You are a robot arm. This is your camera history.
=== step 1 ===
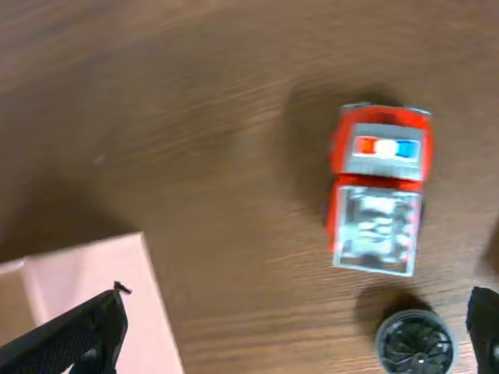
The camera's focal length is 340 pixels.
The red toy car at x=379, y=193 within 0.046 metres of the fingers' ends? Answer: No.
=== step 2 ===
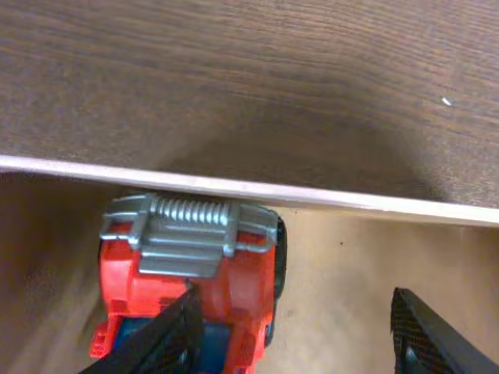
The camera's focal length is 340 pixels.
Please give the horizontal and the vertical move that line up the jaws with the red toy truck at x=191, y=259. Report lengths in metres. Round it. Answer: Left: 0.03 metres, then up: 0.00 metres.
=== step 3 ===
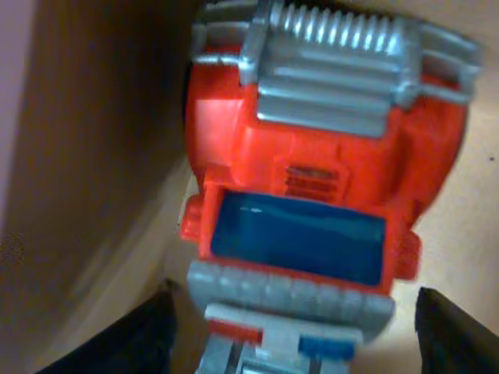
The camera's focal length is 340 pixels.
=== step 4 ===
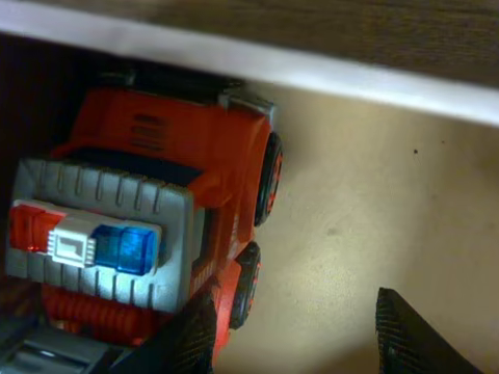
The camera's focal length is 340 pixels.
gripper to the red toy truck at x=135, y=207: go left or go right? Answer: Left.
